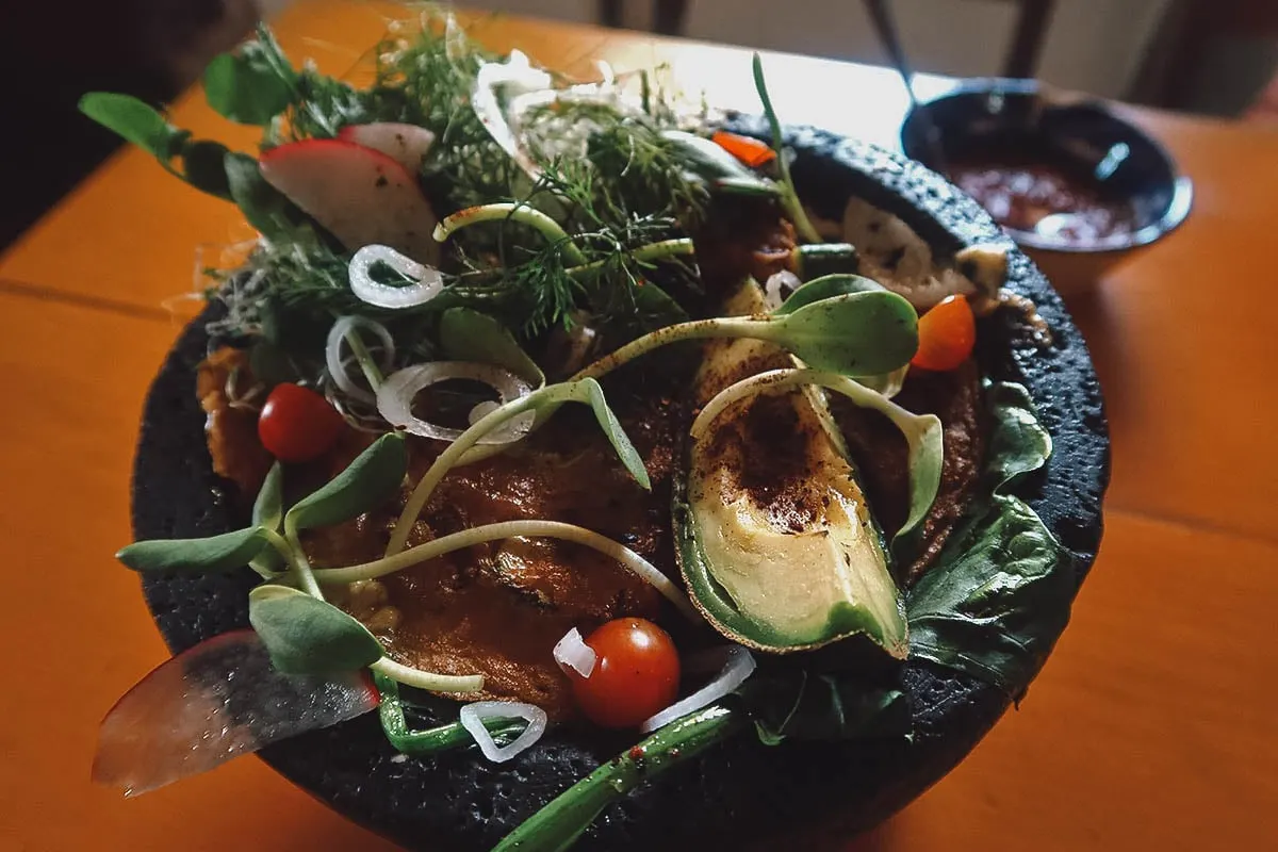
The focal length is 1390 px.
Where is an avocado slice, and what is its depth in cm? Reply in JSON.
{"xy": [779, 514], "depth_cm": 27.6}
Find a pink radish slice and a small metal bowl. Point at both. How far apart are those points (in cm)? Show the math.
Pink radish slice: pixel (216, 711), depth ≈ 26.4 cm
Small metal bowl: pixel (1065, 148), depth ≈ 47.6 cm
Gap in the image plane ≈ 27.0 cm
Depth gap = 47.6 − 26.4 = 21.2 cm
Straight-line distance = √(gap in the image plane² + depth gap²) = √(27.0² + 21.2²) = 34.3 cm
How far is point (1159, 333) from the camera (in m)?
0.437
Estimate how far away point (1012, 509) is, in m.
0.280
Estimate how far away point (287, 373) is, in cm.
33.4
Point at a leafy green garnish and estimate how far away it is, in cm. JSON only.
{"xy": [804, 333], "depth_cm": 28.1}
